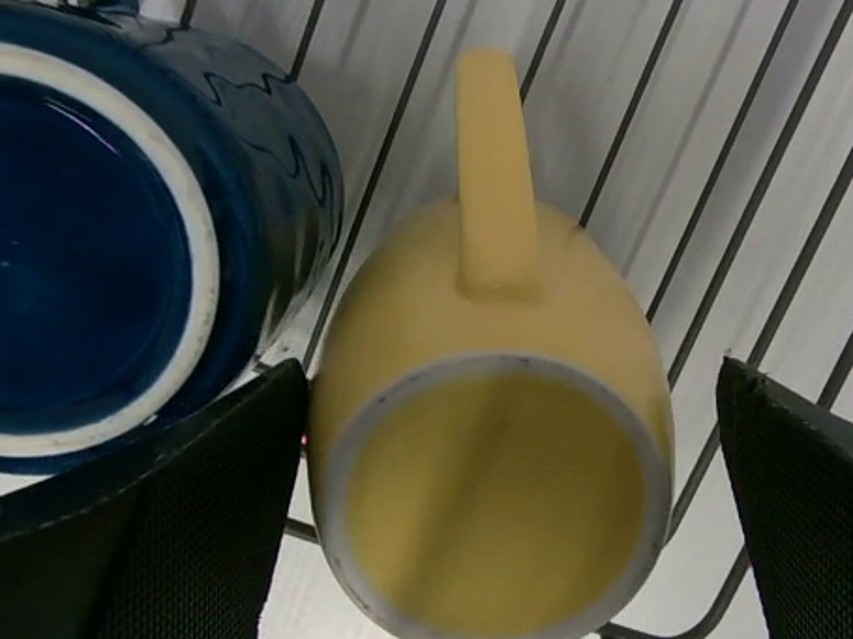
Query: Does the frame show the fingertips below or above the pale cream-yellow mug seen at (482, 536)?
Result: above
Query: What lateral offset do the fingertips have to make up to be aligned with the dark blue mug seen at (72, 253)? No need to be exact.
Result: left by 7 cm
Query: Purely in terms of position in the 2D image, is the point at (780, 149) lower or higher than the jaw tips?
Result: higher
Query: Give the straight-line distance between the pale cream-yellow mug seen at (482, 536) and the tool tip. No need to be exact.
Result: 4 cm
